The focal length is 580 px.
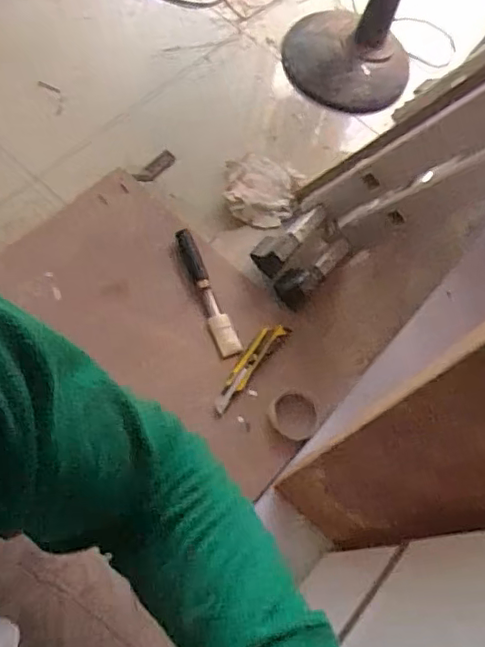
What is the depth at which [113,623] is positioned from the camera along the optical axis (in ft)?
1.96

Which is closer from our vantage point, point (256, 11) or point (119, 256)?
point (119, 256)

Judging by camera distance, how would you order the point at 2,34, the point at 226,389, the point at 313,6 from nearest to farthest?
1. the point at 226,389
2. the point at 2,34
3. the point at 313,6

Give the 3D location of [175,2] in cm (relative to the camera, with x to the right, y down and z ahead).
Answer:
(-16.4, -78.3, 142.7)

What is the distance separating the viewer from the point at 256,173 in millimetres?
1204

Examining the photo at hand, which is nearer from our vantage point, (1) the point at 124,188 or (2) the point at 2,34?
(1) the point at 124,188

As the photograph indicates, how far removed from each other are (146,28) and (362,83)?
0.53m

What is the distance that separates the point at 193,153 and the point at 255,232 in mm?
246

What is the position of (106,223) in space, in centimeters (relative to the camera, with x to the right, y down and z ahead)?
(-25.1, -18.5, 107.8)

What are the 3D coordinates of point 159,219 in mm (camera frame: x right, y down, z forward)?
(-158, -198, 1114)

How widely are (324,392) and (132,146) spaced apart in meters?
0.65

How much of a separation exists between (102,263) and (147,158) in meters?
0.29

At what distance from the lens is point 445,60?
1499 millimetres

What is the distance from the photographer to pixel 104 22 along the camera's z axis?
54.61 inches

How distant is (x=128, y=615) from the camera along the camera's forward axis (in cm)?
60.3

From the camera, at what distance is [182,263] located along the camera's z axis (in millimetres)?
1052

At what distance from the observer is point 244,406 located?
98.0cm

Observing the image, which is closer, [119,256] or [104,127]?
[119,256]

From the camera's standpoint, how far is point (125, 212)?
1.10 meters

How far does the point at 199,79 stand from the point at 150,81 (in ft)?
0.35

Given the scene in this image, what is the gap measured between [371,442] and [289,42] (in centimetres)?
115.1

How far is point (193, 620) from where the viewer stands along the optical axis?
0.31 m

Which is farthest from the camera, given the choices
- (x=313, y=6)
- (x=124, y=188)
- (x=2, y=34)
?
(x=313, y=6)
